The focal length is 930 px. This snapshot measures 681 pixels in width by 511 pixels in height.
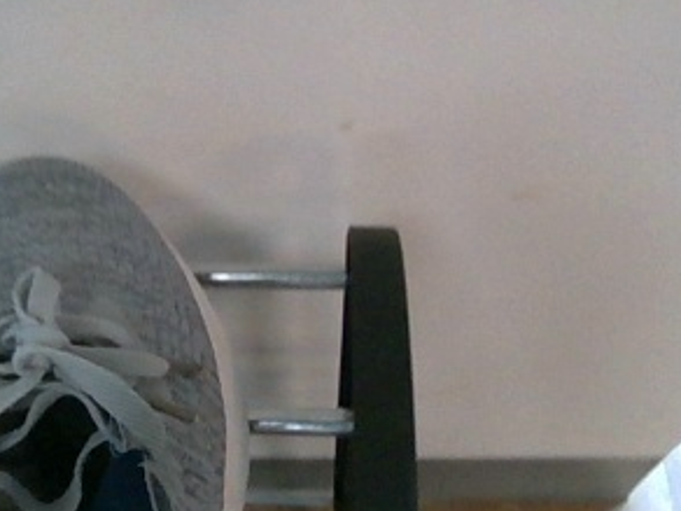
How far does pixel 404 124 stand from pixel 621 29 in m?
0.08

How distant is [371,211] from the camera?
0.40 meters

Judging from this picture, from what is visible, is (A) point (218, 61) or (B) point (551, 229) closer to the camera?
(A) point (218, 61)

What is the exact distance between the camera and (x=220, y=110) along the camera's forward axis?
334mm

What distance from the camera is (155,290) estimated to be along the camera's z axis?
10.54 inches

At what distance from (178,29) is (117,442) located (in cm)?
14.4

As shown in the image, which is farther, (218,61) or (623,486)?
(623,486)

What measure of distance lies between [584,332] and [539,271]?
0.08 metres

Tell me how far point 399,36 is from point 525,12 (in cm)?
4.0

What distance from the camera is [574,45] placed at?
0.32 m

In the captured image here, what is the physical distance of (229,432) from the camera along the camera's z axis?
0.28m

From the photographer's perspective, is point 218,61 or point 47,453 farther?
point 218,61

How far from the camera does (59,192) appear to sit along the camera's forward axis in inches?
11.38

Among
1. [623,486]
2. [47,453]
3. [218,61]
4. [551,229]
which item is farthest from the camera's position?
[623,486]

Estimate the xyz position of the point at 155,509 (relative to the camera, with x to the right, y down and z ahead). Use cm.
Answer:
(-4.2, 5.8, 20.7)

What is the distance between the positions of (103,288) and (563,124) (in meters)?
0.19

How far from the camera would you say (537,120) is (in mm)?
351

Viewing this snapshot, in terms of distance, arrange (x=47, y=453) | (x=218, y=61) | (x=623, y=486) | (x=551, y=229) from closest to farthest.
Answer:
(x=47, y=453), (x=218, y=61), (x=551, y=229), (x=623, y=486)

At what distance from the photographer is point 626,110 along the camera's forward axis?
350 mm

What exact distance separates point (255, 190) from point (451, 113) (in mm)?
86

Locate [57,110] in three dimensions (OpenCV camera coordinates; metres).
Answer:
(-0.103, -0.053, 0.328)

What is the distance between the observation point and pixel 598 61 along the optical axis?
1.071ft

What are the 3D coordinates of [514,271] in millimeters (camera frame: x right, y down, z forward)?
(81, 8, 450)
